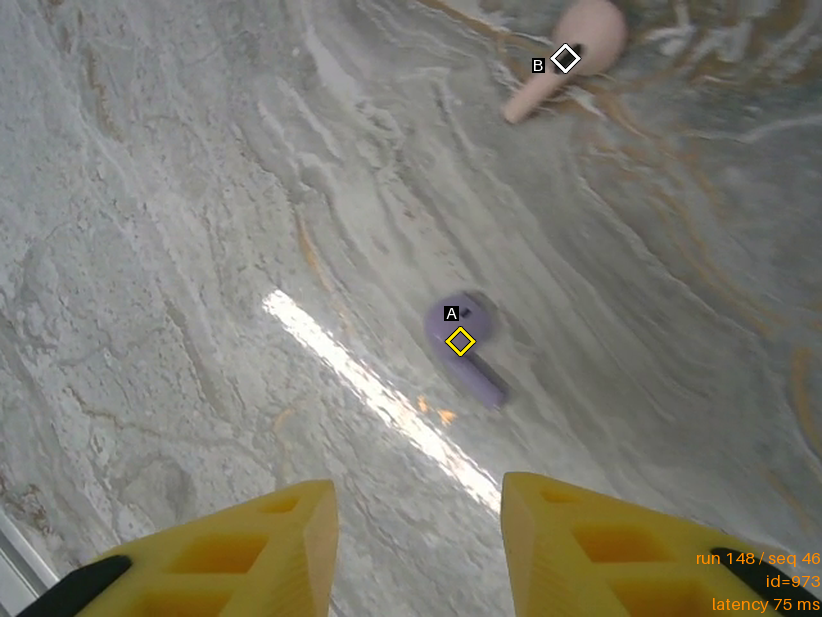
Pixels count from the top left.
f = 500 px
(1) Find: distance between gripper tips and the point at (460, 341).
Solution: 4.9 cm
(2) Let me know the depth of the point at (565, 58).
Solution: 11.2 cm
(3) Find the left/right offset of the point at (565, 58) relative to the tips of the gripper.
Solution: right 3.4 cm
